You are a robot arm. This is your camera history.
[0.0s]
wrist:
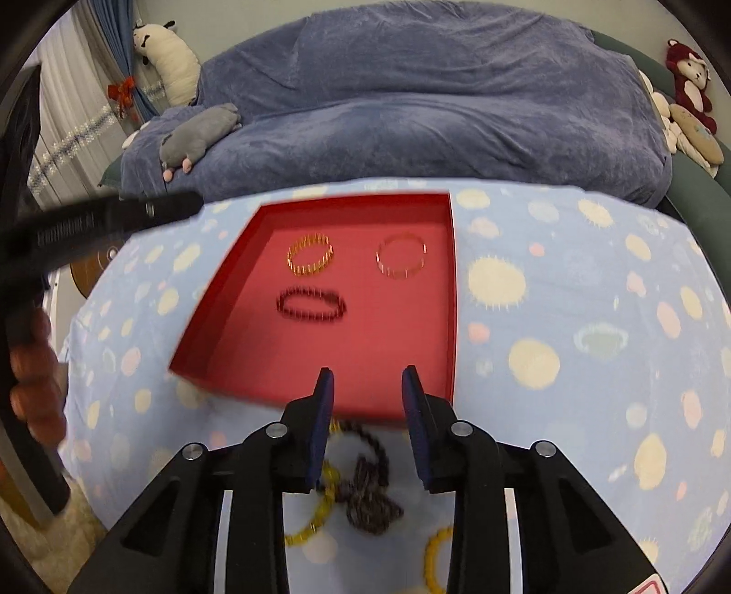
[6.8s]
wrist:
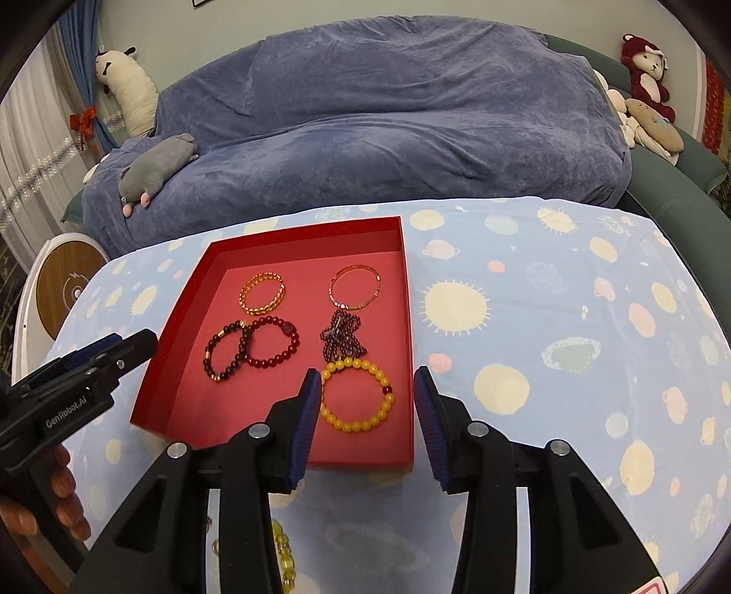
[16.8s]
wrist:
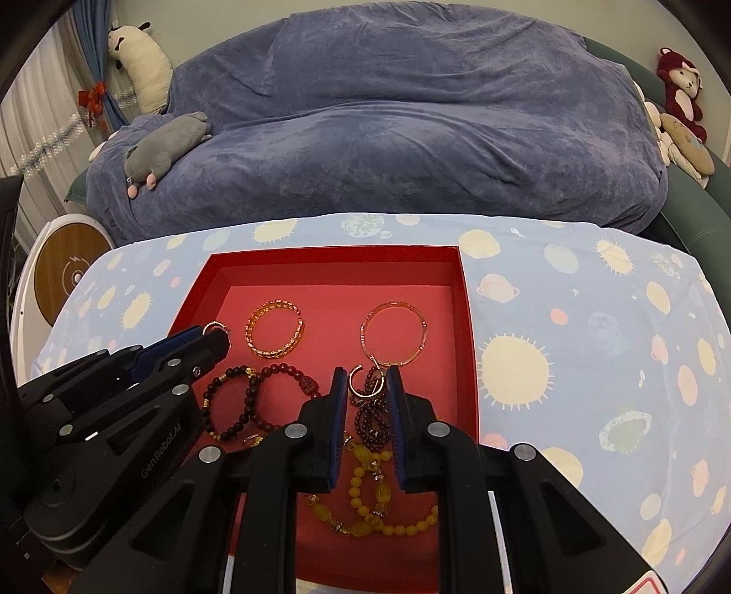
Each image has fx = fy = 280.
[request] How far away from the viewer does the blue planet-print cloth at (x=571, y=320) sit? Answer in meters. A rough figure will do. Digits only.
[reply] 0.22
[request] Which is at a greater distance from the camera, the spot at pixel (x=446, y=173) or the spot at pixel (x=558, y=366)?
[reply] spot at pixel (x=446, y=173)
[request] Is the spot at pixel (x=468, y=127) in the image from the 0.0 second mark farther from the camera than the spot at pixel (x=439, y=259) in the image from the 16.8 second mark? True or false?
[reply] true
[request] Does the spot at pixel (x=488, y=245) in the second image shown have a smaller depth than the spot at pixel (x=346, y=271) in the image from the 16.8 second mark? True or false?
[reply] false
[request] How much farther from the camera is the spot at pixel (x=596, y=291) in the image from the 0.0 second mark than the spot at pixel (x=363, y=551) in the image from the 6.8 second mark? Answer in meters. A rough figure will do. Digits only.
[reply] 0.09
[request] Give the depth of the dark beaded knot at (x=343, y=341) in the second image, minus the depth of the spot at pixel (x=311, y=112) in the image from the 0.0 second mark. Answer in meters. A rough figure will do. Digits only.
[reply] -0.69
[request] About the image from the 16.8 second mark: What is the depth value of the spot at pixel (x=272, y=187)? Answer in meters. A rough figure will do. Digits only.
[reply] 0.71
